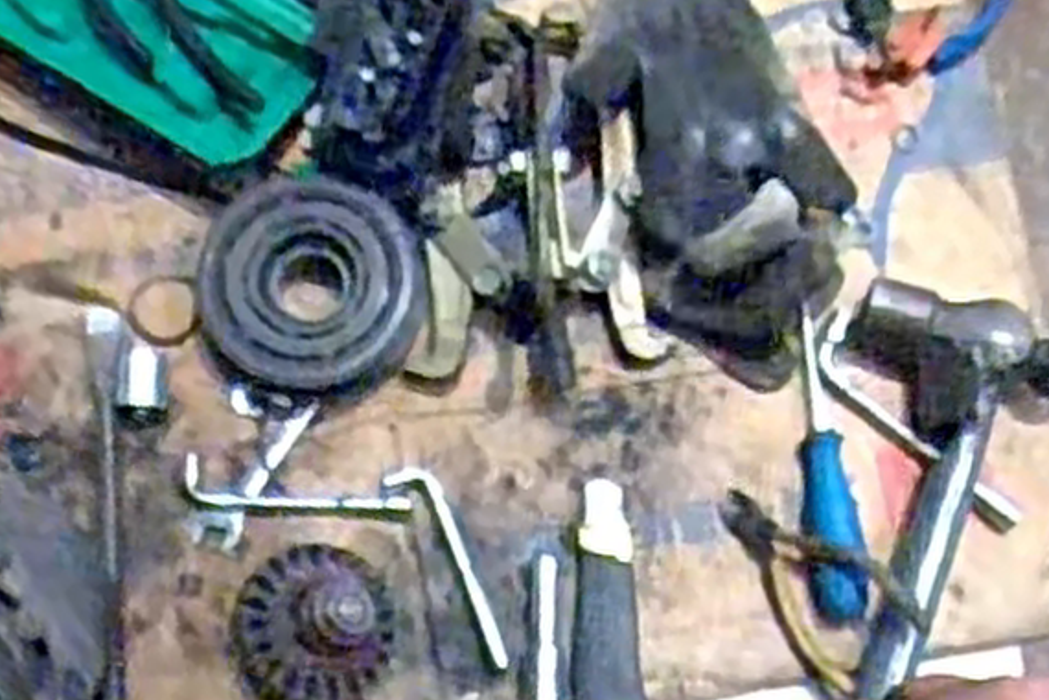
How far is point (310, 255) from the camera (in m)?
0.725
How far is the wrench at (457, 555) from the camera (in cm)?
74.3
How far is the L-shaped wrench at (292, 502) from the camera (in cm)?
74.7
